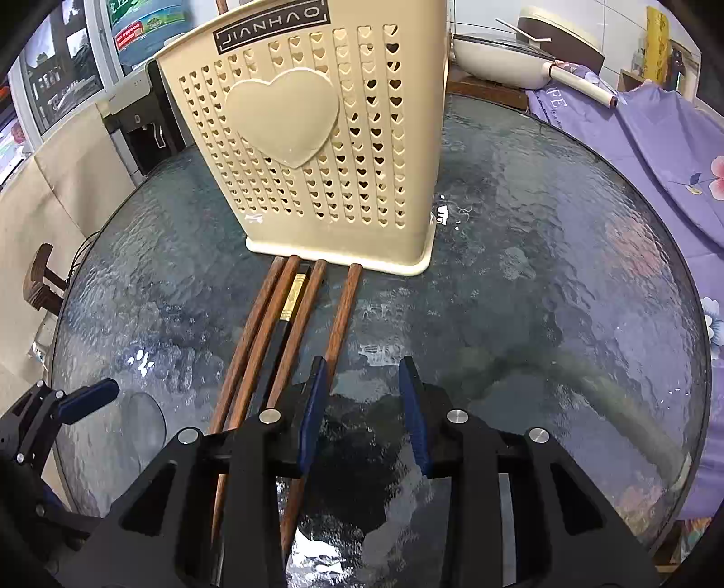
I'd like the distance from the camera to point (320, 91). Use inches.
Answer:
Looks like 3.4 in.
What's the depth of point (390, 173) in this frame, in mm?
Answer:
About 114 mm.
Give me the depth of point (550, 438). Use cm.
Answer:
About 6.2 cm.
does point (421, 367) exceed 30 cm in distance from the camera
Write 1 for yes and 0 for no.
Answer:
0
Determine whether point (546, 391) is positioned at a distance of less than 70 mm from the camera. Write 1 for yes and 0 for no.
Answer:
0
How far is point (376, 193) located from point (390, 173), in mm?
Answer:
Around 14 mm.
